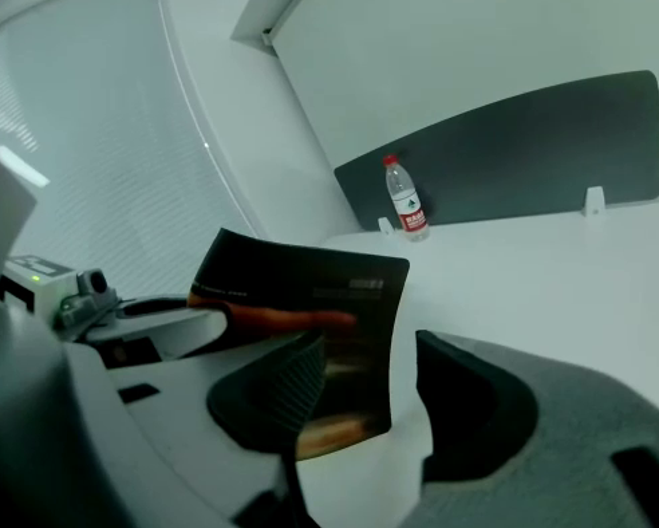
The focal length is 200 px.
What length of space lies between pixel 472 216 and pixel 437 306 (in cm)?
25.4

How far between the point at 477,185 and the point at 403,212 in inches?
7.03

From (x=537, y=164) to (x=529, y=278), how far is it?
21.6cm

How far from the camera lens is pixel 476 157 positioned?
0.962ft

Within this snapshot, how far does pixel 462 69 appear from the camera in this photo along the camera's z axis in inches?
11.22

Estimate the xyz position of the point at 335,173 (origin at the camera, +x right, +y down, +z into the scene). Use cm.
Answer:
(1.3, -28.5, 59.9)

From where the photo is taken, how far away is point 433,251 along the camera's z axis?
412 millimetres

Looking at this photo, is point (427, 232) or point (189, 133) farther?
point (189, 133)

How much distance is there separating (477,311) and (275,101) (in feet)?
3.281

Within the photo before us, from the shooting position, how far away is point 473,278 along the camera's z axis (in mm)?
291

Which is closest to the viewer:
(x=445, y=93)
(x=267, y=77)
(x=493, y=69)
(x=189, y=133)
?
(x=493, y=69)

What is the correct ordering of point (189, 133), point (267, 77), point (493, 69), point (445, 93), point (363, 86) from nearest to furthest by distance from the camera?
point (493, 69) → point (445, 93) → point (363, 86) → point (189, 133) → point (267, 77)

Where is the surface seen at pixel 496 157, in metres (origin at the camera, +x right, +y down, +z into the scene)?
(0.312, -0.196, 0.265)

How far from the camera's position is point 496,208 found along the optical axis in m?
0.331

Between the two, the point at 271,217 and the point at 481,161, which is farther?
the point at 271,217

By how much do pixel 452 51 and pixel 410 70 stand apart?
0.129 metres

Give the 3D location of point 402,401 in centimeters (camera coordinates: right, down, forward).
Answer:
(8.2, 17.2, 21.8)

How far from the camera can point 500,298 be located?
231 mm

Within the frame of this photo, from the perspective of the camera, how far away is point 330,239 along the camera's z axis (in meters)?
0.873

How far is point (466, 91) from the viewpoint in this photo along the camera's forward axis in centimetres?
31.8

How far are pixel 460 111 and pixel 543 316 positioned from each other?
1.711 feet

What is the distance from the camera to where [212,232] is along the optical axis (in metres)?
0.664

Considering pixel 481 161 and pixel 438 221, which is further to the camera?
pixel 438 221
